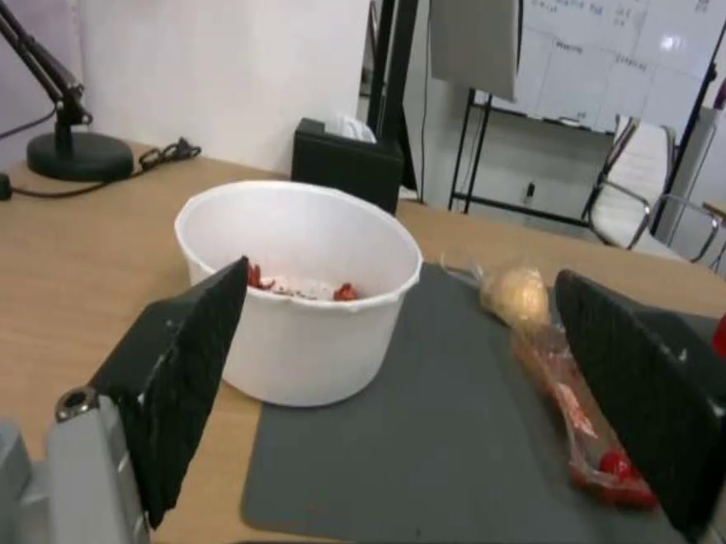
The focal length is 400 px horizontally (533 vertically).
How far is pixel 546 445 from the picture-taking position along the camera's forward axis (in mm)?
377

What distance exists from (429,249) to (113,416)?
634 mm

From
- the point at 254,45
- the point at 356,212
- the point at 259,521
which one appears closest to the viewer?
the point at 259,521

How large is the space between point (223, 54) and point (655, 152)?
2.719m

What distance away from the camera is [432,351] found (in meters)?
0.458

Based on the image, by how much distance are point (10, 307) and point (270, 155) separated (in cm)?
52.8

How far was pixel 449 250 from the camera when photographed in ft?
2.300

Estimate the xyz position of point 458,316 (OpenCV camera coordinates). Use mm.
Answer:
(127, 45, 528)

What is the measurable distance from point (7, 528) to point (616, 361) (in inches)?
4.95

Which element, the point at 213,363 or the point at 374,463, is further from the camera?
the point at 374,463

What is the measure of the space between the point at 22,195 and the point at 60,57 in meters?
0.297

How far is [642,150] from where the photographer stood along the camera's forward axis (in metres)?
2.445

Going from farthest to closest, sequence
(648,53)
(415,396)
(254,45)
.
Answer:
(648,53)
(254,45)
(415,396)

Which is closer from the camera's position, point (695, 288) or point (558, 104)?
point (695, 288)

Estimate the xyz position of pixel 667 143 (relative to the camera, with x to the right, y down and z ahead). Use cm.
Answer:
(193.8, -61.6, 249.9)

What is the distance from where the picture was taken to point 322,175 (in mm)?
732

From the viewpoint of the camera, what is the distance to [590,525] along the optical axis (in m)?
0.316

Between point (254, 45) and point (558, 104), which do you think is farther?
point (558, 104)

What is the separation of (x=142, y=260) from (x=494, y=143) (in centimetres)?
293.9

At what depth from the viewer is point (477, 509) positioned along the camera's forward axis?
31.0 cm

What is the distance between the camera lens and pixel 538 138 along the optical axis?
303.6 centimetres

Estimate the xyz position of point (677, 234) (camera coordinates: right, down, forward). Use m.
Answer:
(2.425, -0.217, 3.016)

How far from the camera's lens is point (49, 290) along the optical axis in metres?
0.415
